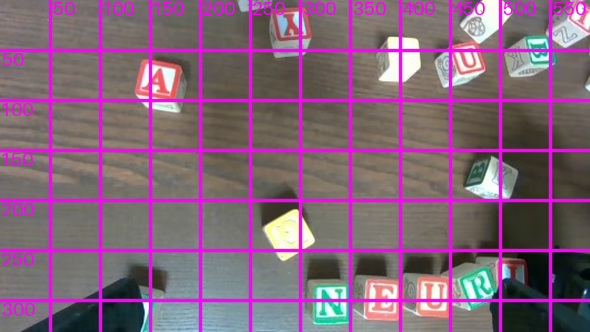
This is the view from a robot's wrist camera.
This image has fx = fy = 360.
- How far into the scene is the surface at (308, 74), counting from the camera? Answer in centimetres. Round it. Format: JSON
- {"estimate_cm": 34}
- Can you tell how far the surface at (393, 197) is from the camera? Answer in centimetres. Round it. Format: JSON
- {"estimate_cm": 33}
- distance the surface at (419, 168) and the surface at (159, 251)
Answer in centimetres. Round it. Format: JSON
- {"estimate_cm": 24}
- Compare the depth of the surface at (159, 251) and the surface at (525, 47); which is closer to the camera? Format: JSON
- {"estimate": "surface at (159, 251)"}
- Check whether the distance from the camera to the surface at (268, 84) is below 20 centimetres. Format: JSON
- {"estimate": false}
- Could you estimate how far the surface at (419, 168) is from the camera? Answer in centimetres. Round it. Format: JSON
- {"estimate_cm": 34}
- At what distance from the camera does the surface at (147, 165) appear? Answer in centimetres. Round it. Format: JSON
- {"estimate_cm": 30}
